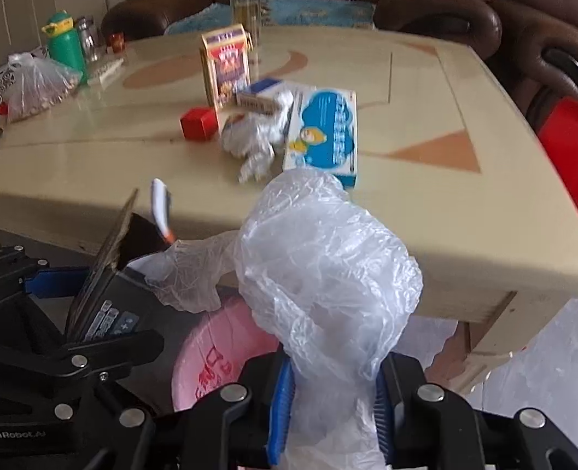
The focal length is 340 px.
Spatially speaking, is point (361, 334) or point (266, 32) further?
point (266, 32)

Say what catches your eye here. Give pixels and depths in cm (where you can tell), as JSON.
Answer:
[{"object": "pink bin", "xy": [216, 358], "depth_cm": 44.2}, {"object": "crumpled clear plastic bag", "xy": [325, 271]}, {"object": "beige table", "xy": [445, 227], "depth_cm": 24.8}, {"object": "dark box", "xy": [117, 282], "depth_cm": 12.7}]

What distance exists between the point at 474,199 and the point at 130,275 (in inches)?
10.88

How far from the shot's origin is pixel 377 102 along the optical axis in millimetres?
413

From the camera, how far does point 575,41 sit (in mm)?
774

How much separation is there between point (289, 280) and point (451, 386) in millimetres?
455

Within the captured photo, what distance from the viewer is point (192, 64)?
0.592 meters

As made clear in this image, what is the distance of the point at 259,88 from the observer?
1.318ft

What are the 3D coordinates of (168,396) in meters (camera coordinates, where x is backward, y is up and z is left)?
(-0.605, -0.327, 0.259)

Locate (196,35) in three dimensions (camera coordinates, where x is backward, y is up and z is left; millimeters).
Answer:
(-809, 560, 279)

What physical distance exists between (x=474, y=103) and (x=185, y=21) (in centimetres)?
142.1

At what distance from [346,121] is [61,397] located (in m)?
0.294

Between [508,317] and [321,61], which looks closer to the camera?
[508,317]

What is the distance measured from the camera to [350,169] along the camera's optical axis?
269 millimetres

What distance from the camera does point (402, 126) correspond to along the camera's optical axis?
36.2 centimetres

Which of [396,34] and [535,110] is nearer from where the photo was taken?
[396,34]

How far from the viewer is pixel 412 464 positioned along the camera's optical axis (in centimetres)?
6.1

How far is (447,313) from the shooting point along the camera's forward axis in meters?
0.300
